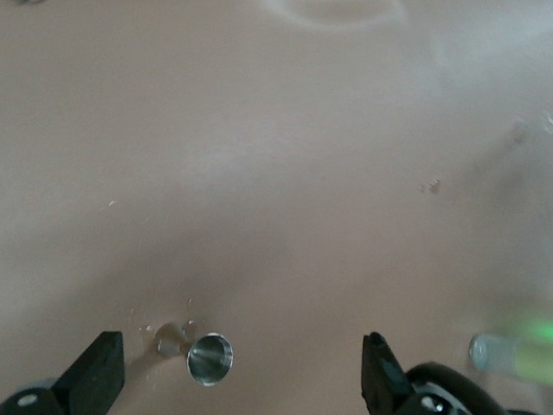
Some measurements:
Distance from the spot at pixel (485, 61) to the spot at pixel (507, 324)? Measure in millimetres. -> Around 628 mm.
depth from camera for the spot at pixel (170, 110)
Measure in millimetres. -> Around 523 mm.
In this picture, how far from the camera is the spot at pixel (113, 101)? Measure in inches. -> Around 19.0 in.
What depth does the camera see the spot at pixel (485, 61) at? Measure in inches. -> Around 39.2 in.
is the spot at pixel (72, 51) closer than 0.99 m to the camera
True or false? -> True.
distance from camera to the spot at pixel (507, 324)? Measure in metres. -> Around 0.910 m.
